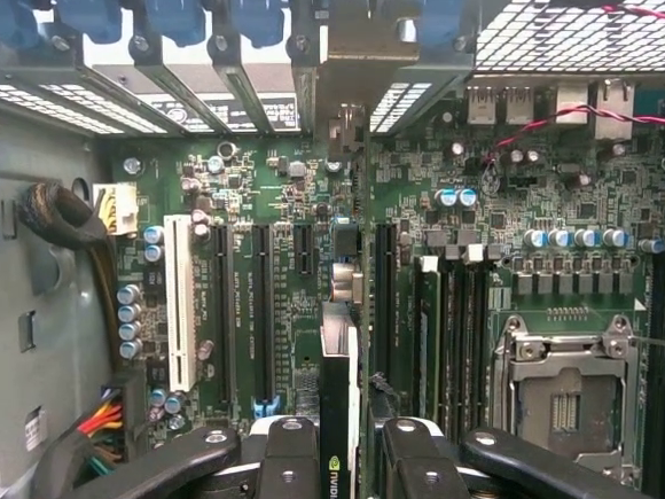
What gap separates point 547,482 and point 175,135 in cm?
20.1

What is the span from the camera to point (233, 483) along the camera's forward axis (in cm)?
9.4

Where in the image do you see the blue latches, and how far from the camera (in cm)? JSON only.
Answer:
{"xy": [171, 8], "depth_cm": 9.9}

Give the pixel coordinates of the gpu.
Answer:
[339, 369]

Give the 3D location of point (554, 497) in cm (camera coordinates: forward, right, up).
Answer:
(8.4, 4.1, -4.6)

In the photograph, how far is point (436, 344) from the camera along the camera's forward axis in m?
0.203

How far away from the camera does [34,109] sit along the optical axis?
0.156 meters

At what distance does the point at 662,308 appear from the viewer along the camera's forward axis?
237 millimetres

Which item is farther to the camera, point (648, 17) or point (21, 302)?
point (21, 302)

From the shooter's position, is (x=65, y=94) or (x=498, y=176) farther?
(x=498, y=176)

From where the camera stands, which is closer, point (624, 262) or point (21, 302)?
point (21, 302)

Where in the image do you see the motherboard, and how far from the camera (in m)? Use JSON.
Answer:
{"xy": [503, 220], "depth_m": 0.230}

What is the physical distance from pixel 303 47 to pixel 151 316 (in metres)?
0.165

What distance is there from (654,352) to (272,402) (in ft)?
0.653

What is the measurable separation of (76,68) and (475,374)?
0.215 metres

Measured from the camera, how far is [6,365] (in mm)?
155

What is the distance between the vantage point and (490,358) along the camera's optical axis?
0.774ft

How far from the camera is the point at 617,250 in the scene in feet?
0.768

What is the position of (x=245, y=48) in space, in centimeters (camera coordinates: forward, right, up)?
(11.3, -2.2, 5.1)

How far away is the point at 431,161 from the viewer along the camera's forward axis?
0.227 m
